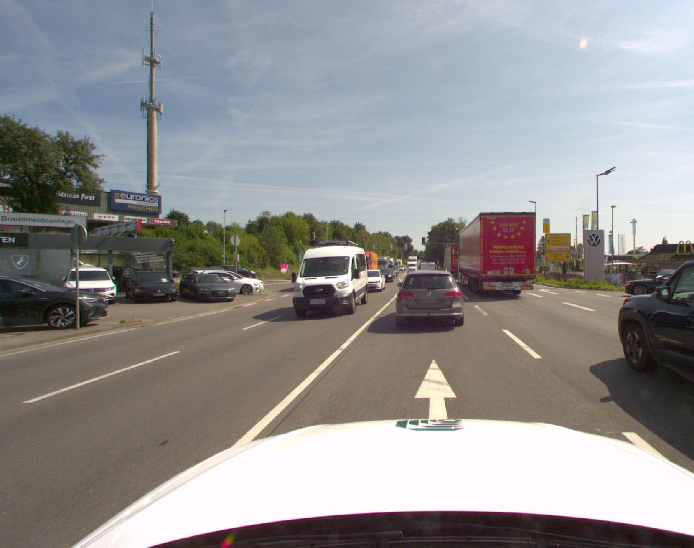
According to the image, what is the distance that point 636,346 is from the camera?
5124 mm

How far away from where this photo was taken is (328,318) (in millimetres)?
13325

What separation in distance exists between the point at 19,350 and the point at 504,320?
1136 centimetres

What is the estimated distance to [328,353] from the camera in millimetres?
7500

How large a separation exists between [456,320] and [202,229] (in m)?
57.7

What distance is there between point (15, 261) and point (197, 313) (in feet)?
37.9

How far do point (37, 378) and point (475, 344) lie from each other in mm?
7265

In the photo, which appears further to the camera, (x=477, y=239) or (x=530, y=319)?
(x=477, y=239)

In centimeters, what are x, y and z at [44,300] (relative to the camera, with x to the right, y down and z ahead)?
(-831, 73, 1337)

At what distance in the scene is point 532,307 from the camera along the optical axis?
45.1ft

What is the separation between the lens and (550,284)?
27.6 meters

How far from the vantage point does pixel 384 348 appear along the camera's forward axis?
7.51 metres

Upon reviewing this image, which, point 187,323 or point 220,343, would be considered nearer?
point 220,343

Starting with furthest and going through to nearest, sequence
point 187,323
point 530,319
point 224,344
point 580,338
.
1. point 187,323
2. point 530,319
3. point 224,344
4. point 580,338

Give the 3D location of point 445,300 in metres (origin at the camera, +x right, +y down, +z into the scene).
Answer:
(2.35, 0.60, 9.23)

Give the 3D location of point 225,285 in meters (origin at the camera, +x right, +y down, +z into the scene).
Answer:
(-6.05, 0.59, 22.84)

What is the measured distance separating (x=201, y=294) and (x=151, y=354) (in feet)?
44.0

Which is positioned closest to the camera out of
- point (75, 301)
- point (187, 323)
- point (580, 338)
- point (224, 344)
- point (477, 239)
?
point (580, 338)

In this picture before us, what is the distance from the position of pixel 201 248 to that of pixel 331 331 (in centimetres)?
5075

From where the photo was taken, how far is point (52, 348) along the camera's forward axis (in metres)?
10.3

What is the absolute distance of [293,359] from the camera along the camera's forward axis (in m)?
7.29

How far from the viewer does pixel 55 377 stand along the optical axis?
7447 millimetres
